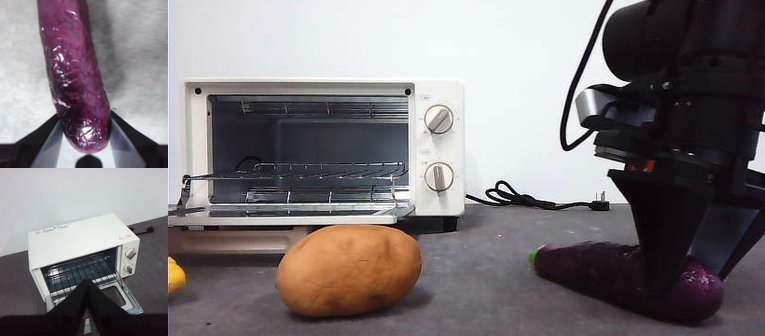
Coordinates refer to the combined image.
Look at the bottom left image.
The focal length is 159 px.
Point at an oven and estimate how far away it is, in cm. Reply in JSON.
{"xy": [81, 243], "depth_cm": 52.6}
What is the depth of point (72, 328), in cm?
7.4
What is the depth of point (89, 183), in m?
0.752
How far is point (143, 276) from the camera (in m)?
0.663
